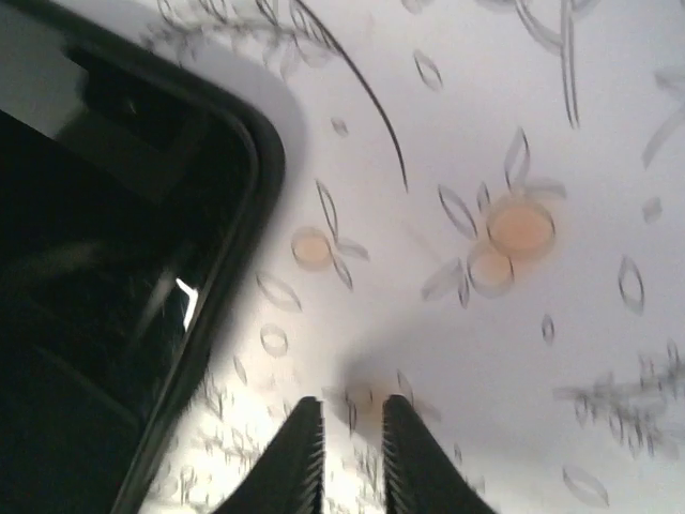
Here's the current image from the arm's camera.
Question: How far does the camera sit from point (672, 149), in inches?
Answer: Point (672, 149) sits about 3.3 in away.

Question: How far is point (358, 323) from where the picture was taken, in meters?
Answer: Roughly 0.099 m.

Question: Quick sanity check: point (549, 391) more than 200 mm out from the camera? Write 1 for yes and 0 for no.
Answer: 0

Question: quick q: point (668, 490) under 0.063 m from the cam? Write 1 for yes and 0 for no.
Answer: 0

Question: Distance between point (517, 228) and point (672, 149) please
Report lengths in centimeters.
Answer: Approximately 3.0 cm.

